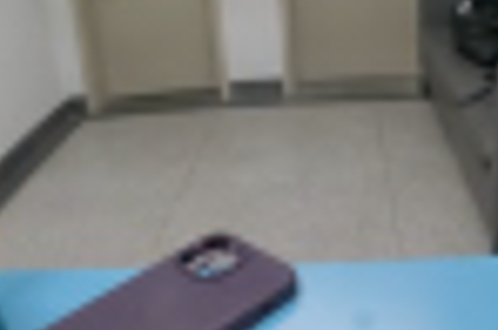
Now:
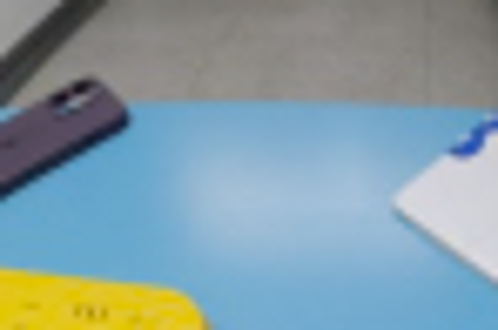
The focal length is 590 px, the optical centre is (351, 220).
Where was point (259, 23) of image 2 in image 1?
[215, 171]
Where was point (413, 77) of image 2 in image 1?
[381, 218]
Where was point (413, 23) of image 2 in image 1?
[371, 164]
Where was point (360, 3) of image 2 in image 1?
[313, 147]
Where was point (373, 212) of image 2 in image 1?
out of view
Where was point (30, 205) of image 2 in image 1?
out of view
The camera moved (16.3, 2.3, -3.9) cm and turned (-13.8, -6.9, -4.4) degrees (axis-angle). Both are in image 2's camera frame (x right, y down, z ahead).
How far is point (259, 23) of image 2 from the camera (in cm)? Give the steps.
In image 1: (215, 171)
Lens distortion: too large to triangulate
Depth by eye: about 262.7 cm
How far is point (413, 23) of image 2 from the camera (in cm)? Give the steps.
In image 1: (371, 164)
Lens distortion: too large to triangulate
Depth by eye: about 253.7 cm
